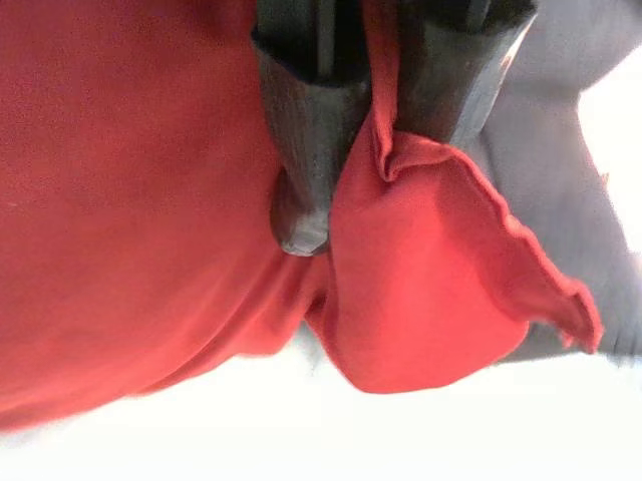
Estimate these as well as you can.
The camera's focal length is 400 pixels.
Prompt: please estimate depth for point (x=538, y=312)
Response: Approximately 6.5cm.

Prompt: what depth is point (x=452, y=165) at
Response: I'd estimate 5.5cm.

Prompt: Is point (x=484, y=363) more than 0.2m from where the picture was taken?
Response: No.

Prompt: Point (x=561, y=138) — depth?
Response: Maybe 83.8cm.

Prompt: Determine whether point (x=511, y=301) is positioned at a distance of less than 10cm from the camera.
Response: Yes.

